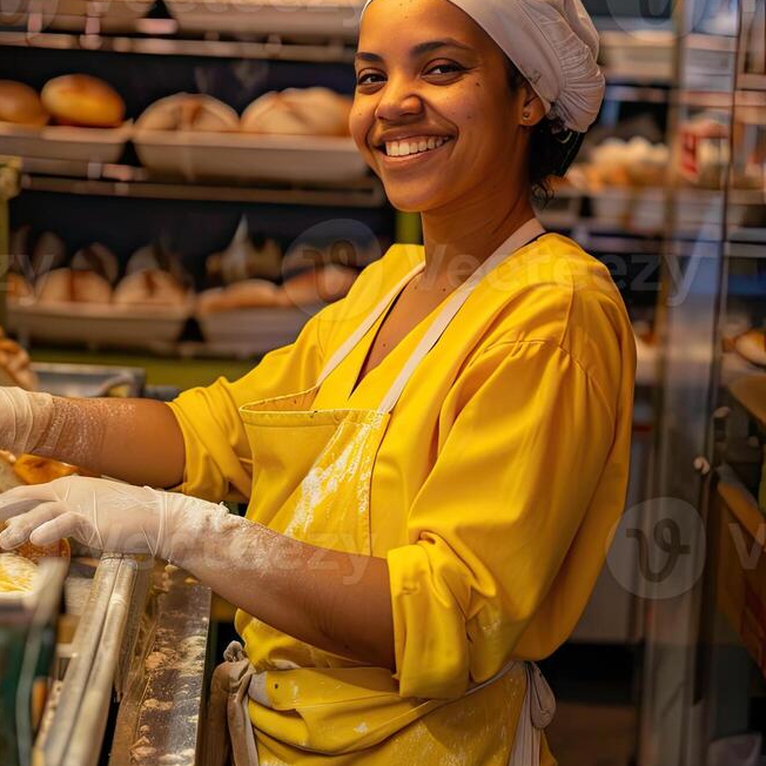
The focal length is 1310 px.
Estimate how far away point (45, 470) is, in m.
1.678
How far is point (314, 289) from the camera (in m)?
3.648
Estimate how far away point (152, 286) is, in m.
3.652
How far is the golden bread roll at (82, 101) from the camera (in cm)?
363.7
